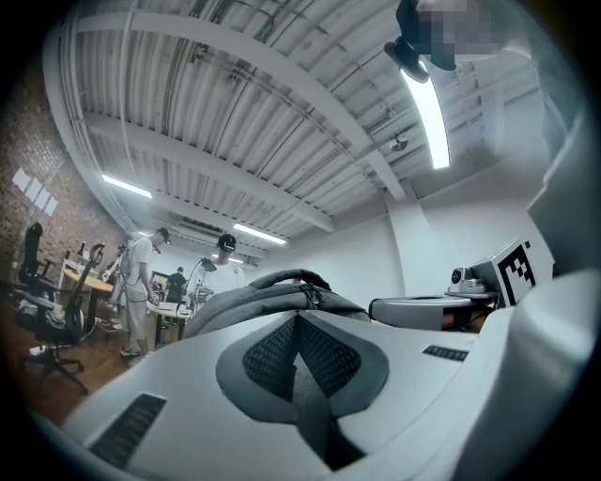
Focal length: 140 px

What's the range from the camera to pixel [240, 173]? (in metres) Roughly 2.06 m.
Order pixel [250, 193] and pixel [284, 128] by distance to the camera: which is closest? Pixel [284, 128].
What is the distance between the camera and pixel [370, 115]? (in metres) Roughly 1.29 m.
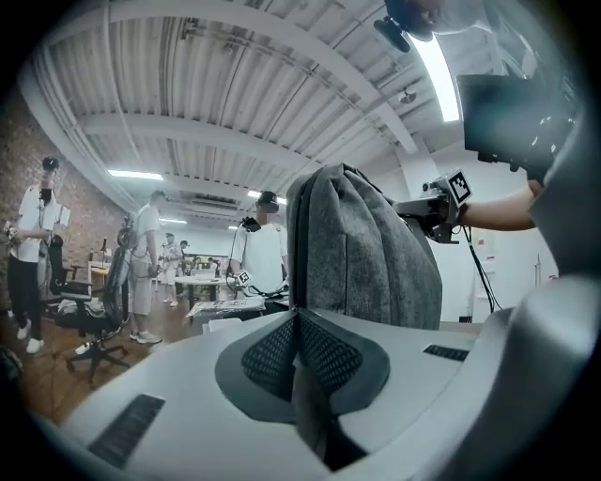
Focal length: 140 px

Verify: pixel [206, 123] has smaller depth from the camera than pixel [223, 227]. Yes.
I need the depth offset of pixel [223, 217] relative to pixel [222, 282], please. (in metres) Roughly 2.73 m.
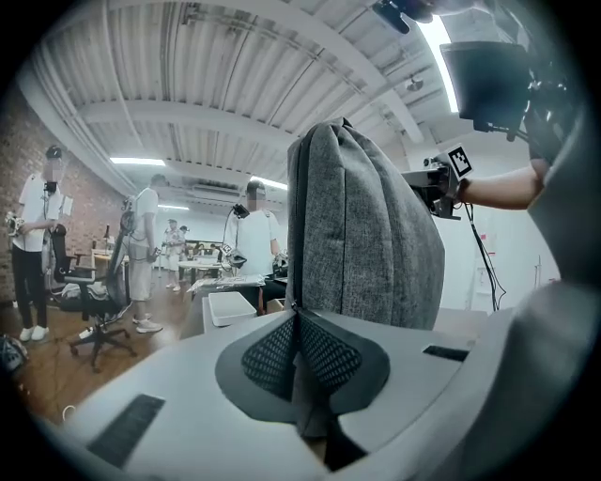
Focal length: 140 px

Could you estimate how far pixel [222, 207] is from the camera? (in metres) Roughly 4.62 m.
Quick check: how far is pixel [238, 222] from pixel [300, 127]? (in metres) Roughly 1.97 m.
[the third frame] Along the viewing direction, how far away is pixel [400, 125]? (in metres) Roughly 1.75 m.
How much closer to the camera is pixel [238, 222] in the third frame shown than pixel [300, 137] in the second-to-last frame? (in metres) 0.85 m.
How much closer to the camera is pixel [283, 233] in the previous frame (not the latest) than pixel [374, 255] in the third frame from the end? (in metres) 1.29 m.
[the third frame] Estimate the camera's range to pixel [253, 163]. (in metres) Roughly 3.04 m.
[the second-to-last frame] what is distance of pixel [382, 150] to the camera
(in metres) Roughly 2.29 m.
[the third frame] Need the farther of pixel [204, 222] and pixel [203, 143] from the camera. Pixel [204, 222].
